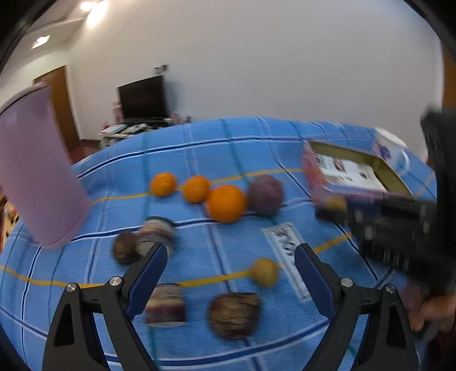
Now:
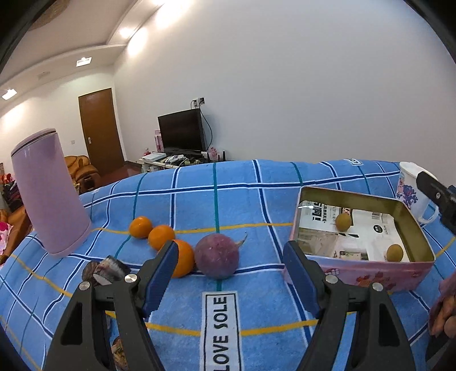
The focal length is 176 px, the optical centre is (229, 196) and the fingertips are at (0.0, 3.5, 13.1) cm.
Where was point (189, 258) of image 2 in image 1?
[241, 201]
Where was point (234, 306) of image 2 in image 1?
[294, 234]
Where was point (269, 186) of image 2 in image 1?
[276, 139]
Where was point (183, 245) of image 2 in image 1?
[234, 189]
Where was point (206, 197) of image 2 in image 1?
[223, 149]
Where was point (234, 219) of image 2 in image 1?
[255, 167]
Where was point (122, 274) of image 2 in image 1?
[176, 234]
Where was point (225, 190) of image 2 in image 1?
[240, 142]
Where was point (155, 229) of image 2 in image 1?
[191, 181]
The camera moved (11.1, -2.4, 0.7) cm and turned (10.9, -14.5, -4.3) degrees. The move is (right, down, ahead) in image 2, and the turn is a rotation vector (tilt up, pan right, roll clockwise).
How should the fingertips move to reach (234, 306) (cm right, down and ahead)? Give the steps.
In image 1: (294, 234)
Lens distortion: noticeable, but triangulation still works here
Corrected for the turn = (294, 234) rotated by (-10.9, 14.5, 4.3) degrees = (353, 288)
Shift in x = 353 - 234 = 119 px
Pixels from centre = 353 - 229 = 124 px
Depth = (focal length * move right - pixels from centre * move ahead) / shift = (176 * 11.1 - 124 * 0.7) / 119 = (1953.6 - 86.8) / 119 = 1866.8 / 119 = 15.7 cm
Right of the camera ≈ 0.5 cm
Down from the camera ≈ 11.4 cm
From the fingertips = (right, down, depth) - fingertips = (0.5, 11.4, 15.7) - (0.0, 3.5, 13.1) = (0.5, 7.9, 2.6) cm
Between the fingers? no
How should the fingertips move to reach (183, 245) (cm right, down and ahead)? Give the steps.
In image 1: (234, 189)
Lens distortion: small
Corrected for the turn = (234, 189) rotated by (-10.9, 14.5, 4.3) degrees = (280, 225)
Shift in x = 280 - 183 = 97 px
Pixels from centre = 280 - 229 = 51 px
Depth = (focal length * move right - pixels from centre * move ahead) / shift = (176 * 11.1 - 51 * 0.7) / 97 = (1953.6 - 35.7) / 97 = 1917.9 / 97 = 19.8 cm
Right of the camera ≈ -5.4 cm
Down from the camera ≈ 5.7 cm
From the fingertips = (right, down, depth) - fingertips = (-5.4, 5.7, 19.8) - (0.0, 3.5, 13.1) = (-5.4, 2.2, 6.7) cm
Between the fingers? no
